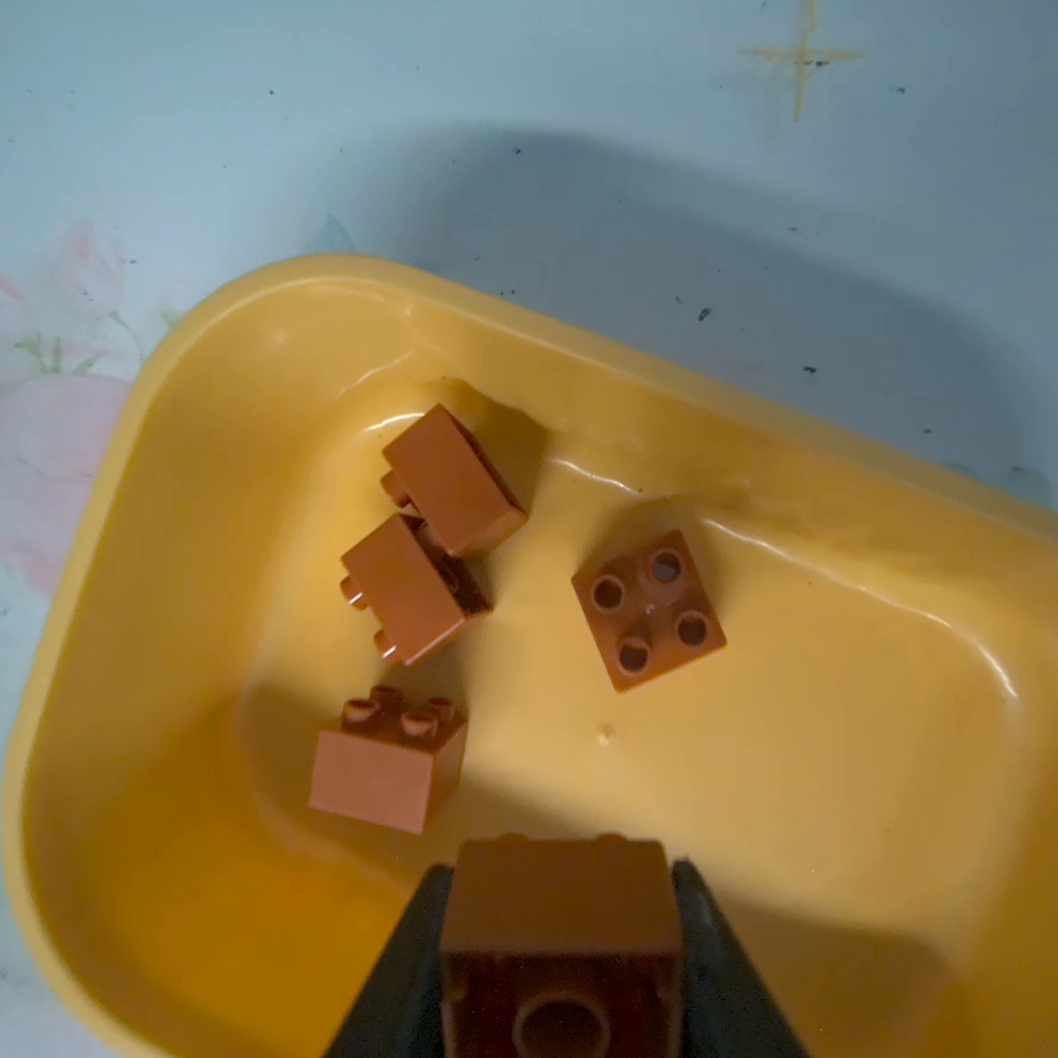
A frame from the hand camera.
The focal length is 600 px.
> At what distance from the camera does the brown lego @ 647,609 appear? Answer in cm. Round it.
16cm.
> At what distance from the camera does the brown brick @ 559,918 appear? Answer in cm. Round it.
7cm.
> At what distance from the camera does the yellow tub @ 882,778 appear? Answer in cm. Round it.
17cm.
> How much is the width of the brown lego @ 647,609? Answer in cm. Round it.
3cm.
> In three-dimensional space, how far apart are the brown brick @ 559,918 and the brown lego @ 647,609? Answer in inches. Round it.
4in.
